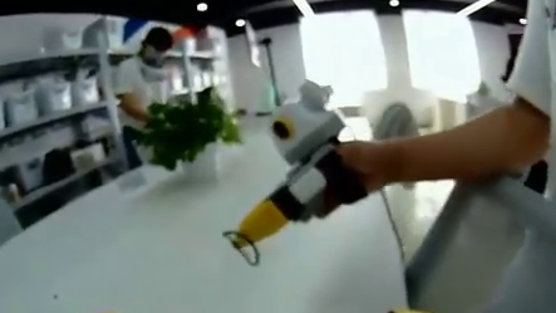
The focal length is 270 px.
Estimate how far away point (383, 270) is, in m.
0.364
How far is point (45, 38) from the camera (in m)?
1.801
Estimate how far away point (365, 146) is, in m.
0.280
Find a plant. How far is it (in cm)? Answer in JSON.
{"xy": [182, 126], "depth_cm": 81.6}
